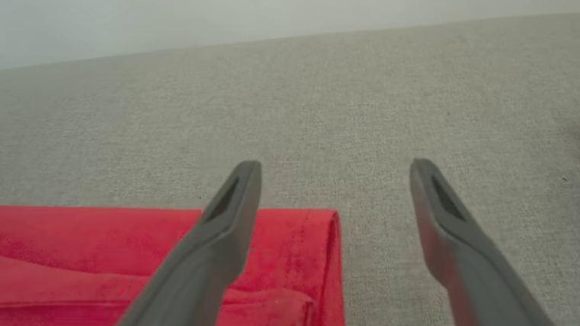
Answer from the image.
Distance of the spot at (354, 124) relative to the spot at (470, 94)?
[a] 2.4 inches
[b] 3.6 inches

[b]

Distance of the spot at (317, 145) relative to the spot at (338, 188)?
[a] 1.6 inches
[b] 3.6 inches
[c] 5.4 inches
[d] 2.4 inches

[a]

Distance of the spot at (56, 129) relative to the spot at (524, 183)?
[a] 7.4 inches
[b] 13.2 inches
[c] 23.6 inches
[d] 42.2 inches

[b]

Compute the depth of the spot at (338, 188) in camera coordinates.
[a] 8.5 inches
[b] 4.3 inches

[a]

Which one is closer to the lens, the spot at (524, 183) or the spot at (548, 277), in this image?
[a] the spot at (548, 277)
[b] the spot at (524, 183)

[a]

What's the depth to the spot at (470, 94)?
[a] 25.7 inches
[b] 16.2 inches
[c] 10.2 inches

[c]

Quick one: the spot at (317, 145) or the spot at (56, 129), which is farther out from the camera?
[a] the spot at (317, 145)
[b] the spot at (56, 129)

[b]

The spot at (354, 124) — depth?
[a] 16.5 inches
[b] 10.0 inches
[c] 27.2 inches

[b]

